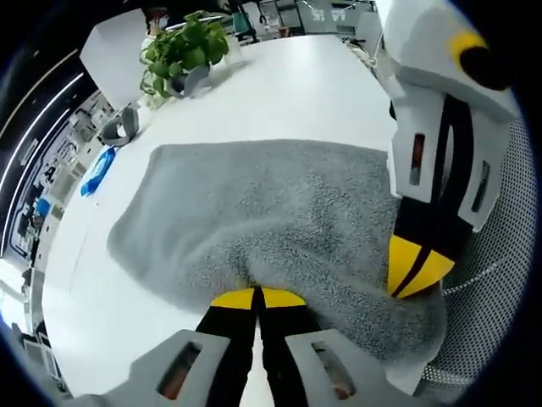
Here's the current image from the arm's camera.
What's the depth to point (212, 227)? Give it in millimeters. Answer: 147 mm
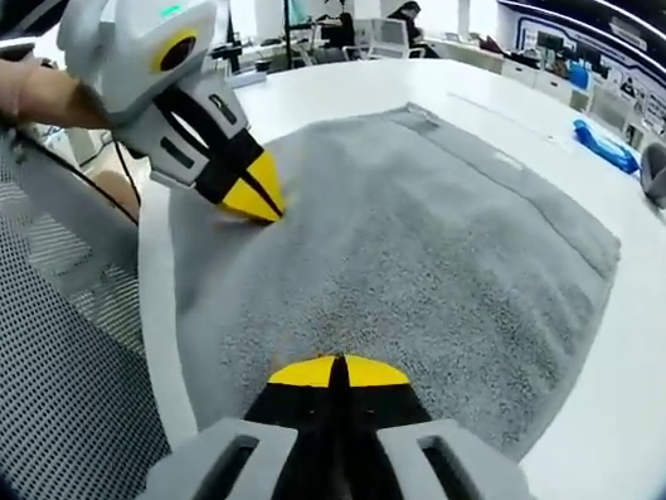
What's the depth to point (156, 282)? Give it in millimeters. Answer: 164 mm
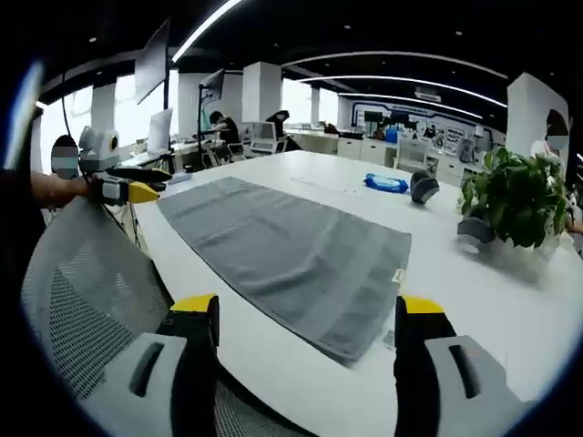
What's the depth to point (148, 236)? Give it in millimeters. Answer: 357 mm
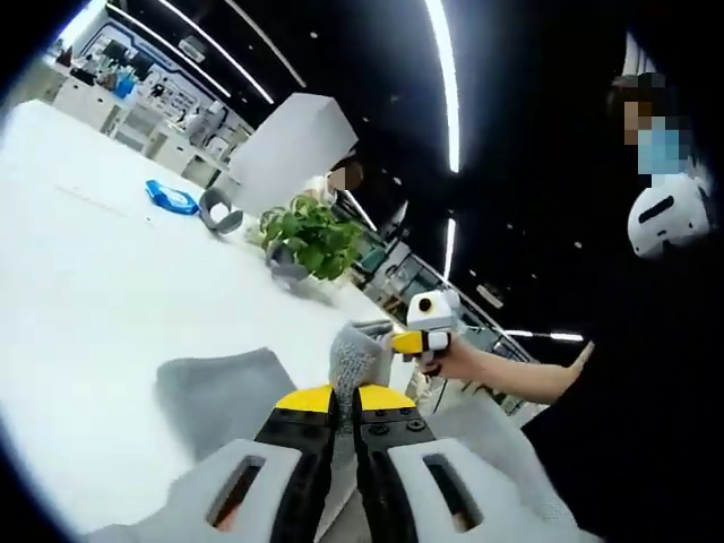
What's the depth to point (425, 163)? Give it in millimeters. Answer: 3256 mm
